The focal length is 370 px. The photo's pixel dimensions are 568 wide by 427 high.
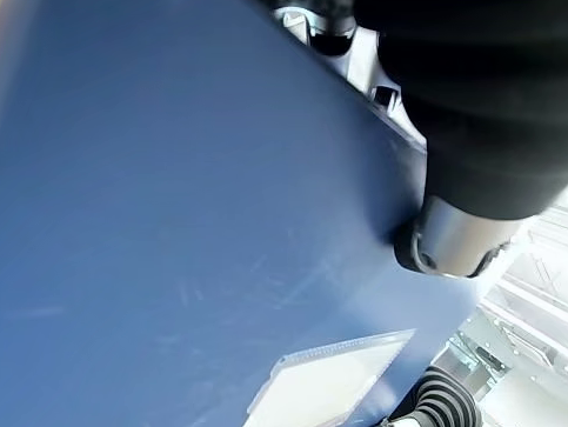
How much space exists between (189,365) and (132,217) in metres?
0.049

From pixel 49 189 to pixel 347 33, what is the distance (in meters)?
0.087

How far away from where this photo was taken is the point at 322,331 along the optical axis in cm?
12.5

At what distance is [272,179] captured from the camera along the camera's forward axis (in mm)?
79

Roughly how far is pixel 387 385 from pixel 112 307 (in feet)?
0.537

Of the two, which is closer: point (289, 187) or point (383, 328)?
point (289, 187)

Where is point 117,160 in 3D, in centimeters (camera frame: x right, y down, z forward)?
(-2.8, -0.9, 6.3)

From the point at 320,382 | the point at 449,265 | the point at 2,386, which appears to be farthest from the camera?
the point at 320,382

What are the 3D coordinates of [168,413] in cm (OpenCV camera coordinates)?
(-3.3, 5.7, 10.5)

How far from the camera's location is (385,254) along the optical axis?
0.120 m

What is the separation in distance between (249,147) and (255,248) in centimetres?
2.6

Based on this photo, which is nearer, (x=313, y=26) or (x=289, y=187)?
(x=289, y=187)

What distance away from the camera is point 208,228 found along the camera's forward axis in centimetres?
7.8

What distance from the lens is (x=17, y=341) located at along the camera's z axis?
2.78 inches

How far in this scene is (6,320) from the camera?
68mm

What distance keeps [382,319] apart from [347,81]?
0.330 ft

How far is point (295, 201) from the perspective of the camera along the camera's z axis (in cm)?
8.7

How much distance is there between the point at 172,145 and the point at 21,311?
4.1cm

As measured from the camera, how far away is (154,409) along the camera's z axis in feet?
0.332

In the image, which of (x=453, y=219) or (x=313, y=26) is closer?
(x=453, y=219)

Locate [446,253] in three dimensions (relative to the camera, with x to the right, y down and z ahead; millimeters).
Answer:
(41, 10, 92)

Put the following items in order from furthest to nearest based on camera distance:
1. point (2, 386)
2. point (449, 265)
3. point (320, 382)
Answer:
point (320, 382) > point (449, 265) > point (2, 386)

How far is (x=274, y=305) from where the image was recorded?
0.102m
